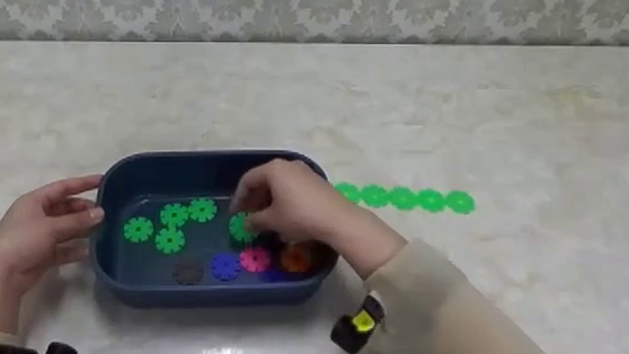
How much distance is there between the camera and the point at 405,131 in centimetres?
78.9

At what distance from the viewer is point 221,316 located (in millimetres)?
607

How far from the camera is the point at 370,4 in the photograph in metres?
0.847

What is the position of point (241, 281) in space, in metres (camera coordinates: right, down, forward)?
(-0.077, 0.107, 0.630)

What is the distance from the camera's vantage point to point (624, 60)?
0.939 m

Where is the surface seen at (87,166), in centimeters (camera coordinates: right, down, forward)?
(-27.7, -1.0, 70.5)

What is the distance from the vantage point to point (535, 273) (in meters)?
0.691

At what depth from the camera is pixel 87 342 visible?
57.3 cm

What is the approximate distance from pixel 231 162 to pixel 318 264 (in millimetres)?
153

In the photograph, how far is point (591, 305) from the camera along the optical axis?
0.676m

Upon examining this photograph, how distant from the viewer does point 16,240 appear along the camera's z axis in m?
0.504

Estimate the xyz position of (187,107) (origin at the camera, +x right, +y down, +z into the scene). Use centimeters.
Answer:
(-16.8, -9.1, 77.5)

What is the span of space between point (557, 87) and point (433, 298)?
49.6 centimetres

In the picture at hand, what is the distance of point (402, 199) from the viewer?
72.7 cm
